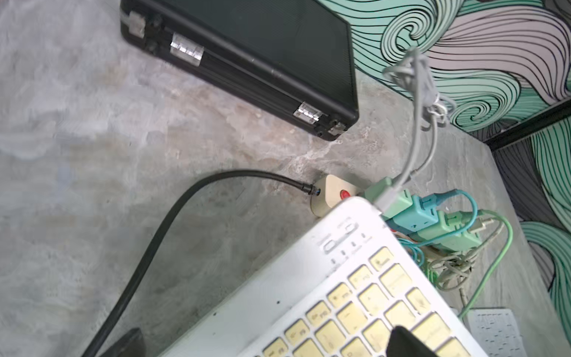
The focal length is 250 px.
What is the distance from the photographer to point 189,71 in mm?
301

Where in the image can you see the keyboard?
(319, 312)

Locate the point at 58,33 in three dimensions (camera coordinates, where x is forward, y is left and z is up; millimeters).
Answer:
(244, 230, 138)

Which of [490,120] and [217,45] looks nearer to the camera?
[217,45]

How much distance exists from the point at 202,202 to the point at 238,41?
172mm

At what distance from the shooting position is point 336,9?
1.639 feet

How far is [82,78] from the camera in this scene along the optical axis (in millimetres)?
238

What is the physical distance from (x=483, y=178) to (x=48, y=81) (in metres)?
0.840

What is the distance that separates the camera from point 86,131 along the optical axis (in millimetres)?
220

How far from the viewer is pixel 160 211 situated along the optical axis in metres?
0.226

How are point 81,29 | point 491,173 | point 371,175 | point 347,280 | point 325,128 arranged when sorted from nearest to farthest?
point 347,280
point 81,29
point 325,128
point 371,175
point 491,173

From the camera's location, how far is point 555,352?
1.664ft

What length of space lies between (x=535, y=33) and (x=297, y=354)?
29.34 inches

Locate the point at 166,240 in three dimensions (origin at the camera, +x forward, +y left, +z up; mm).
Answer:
(218, 110, -54)

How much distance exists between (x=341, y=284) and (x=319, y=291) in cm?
1.4

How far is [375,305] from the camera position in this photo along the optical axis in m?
0.149

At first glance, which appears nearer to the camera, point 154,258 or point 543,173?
point 154,258

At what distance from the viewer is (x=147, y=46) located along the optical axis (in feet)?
0.881
